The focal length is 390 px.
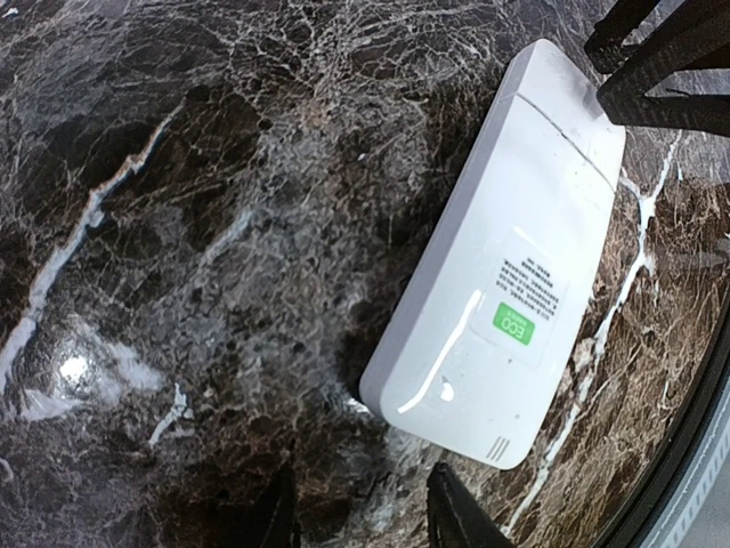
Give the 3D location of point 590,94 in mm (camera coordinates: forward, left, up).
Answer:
(117, -87, 67)

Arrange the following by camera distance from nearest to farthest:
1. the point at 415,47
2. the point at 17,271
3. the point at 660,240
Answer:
the point at 17,271
the point at 415,47
the point at 660,240

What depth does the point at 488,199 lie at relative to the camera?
3.86 inches

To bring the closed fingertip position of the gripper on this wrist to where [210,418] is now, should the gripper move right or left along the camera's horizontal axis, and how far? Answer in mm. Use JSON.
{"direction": "left", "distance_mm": 39}

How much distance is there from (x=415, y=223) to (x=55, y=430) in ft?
0.380

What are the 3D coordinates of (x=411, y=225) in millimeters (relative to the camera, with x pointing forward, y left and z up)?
(109, -16, 14)

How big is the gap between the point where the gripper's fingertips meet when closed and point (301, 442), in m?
0.020

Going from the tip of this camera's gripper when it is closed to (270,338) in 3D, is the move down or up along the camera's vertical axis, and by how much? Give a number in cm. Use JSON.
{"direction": "up", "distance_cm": 3.8}

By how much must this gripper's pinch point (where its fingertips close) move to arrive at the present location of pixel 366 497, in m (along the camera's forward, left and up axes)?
(0.009, -0.001, -0.011)

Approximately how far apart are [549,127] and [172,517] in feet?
0.525

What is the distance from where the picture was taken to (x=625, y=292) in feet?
0.463

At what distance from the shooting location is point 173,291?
0.089m

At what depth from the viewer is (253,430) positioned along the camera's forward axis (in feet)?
0.306

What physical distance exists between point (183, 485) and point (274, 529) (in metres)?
0.036

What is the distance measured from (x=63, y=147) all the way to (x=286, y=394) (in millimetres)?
89

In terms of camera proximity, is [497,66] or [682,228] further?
[682,228]

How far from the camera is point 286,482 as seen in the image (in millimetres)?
83

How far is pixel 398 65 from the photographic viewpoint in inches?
4.37

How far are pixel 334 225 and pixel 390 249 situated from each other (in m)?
0.017

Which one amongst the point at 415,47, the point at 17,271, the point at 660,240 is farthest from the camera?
the point at 660,240

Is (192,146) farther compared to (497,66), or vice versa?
(497,66)

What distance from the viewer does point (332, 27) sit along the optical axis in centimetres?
10.5

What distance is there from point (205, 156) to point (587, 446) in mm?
173

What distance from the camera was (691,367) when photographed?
0.165 metres

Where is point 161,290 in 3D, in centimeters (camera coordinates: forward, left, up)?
(8.8, 4.7, -0.4)

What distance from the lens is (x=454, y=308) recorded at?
3.64 inches

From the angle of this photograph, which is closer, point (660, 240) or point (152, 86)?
point (152, 86)
